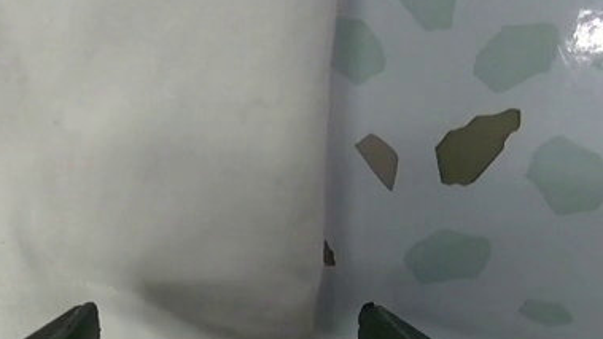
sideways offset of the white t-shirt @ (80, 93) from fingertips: Left by 0.036 meters.
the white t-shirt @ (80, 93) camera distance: 0.151 meters.
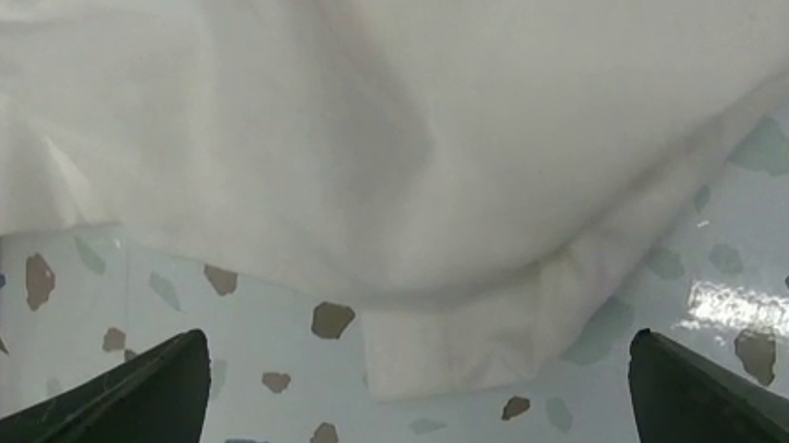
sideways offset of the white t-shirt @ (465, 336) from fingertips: Right by 0.014 meters.
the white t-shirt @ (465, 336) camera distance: 0.222 meters.
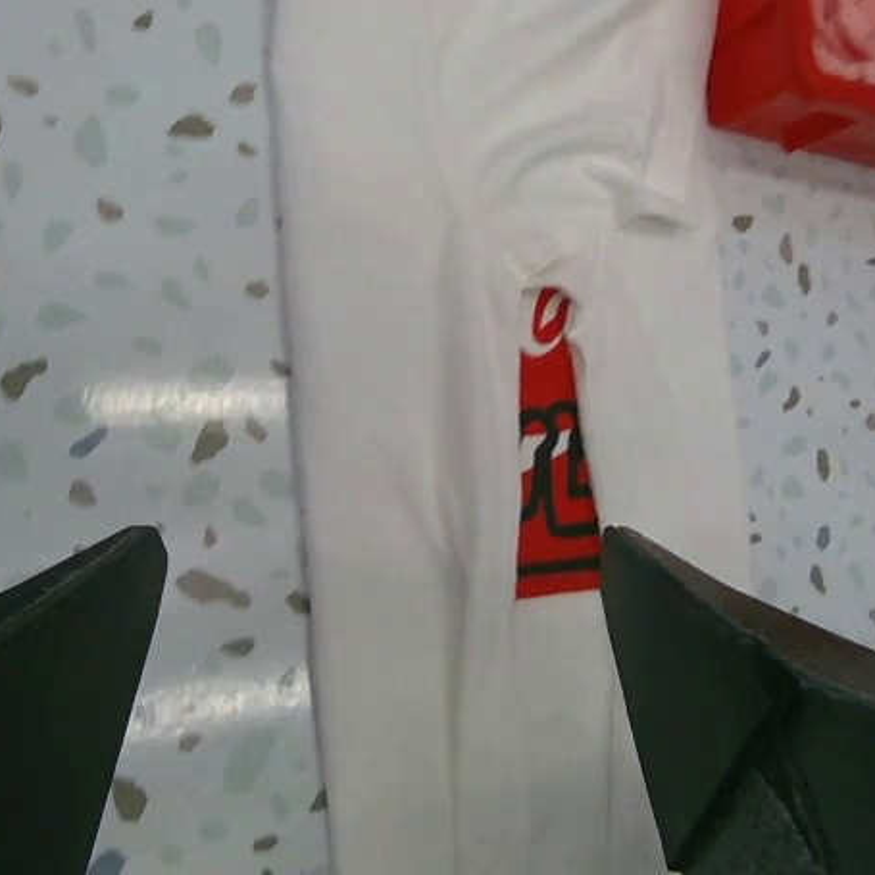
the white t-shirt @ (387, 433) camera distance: 0.340 meters.
